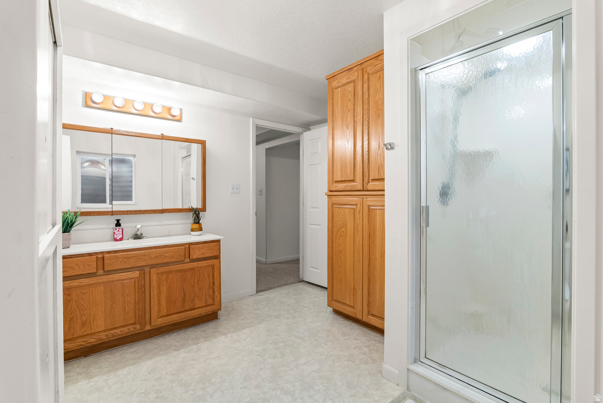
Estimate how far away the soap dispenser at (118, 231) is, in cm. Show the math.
Edges: (118, 218), (118, 241)
Physical size ≈ 19.0 cm
Size in pixels = 241 - 218 = 23 px
Focal length ≈ 270 px
Distance from the camera = focal length × physical size / size in pixels = 270 × 19.0 / 23 = 223.0 cm
